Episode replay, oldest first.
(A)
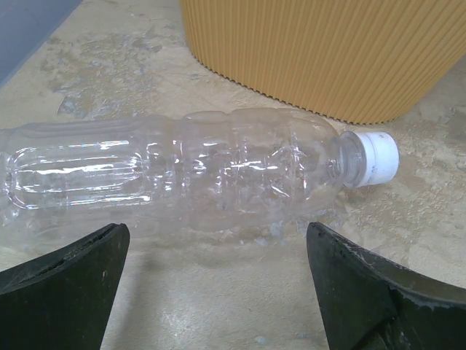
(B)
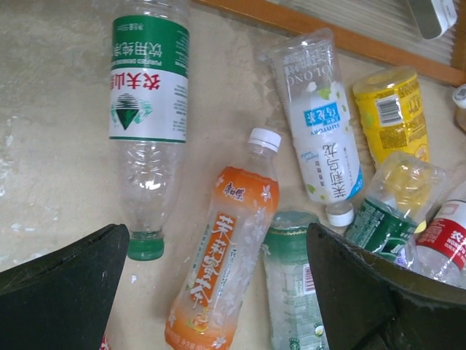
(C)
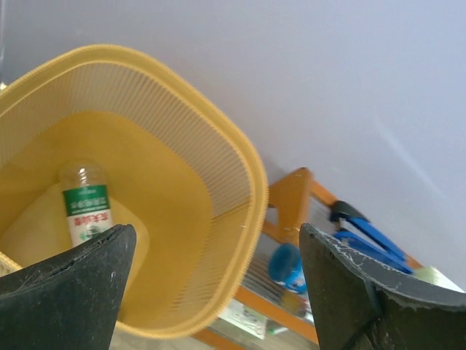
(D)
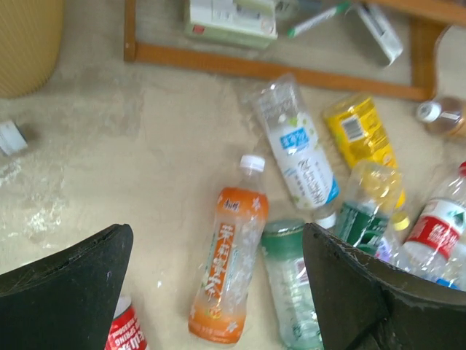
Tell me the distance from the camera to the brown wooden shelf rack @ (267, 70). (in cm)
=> 42.2 cm
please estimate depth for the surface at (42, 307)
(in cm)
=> 7.7 cm
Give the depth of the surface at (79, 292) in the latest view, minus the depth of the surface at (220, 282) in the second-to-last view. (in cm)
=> -19.9 cm
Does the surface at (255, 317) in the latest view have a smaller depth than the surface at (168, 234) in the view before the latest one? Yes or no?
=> Yes
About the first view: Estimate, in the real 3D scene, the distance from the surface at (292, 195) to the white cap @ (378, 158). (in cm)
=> 4.9 cm
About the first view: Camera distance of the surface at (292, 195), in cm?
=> 16.8 cm
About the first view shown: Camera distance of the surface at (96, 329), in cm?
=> 11.4 cm
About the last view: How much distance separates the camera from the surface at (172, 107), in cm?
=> 39.7 cm
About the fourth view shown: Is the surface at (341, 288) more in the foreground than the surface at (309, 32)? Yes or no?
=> Yes
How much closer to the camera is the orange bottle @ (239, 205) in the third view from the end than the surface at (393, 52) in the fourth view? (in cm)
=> 19.7 cm
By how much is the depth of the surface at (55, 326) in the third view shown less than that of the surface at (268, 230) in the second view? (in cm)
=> 23.5 cm
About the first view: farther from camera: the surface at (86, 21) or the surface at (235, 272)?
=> The surface at (86, 21)
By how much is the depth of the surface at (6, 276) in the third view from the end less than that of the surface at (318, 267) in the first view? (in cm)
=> 4.8 cm
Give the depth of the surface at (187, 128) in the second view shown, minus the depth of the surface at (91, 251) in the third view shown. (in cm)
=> 20.9 cm
